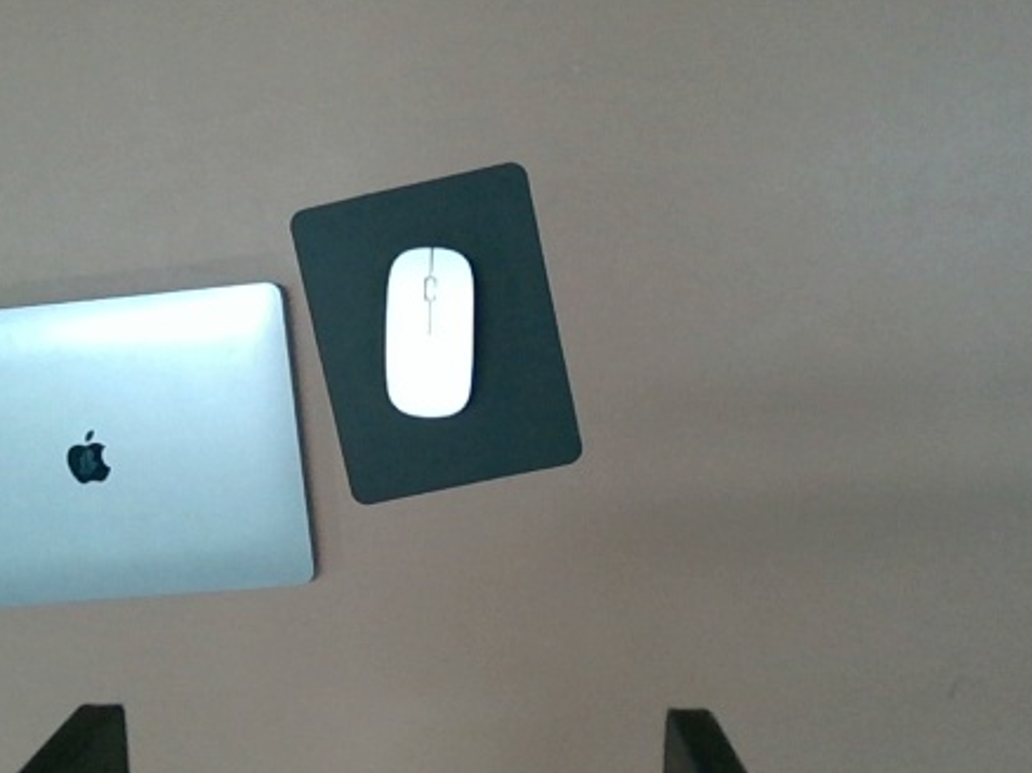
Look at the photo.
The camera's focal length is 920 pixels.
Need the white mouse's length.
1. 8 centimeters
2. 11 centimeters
2. 11 centimeters

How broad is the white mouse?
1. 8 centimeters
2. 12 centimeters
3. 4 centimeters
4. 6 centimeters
4. 6 centimeters

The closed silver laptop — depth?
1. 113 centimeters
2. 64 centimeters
2. 64 centimeters

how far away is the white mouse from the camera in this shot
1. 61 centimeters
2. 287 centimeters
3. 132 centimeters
1. 61 centimeters

